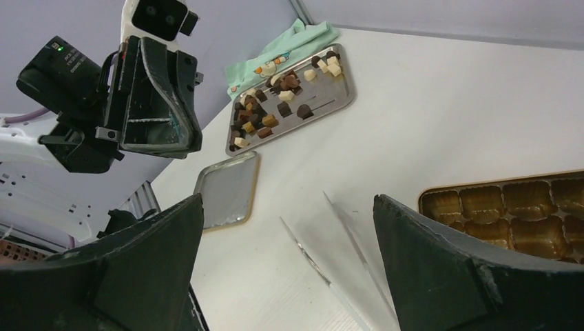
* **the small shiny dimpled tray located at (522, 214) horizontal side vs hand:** Right.
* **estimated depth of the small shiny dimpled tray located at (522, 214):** 317 millimetres.
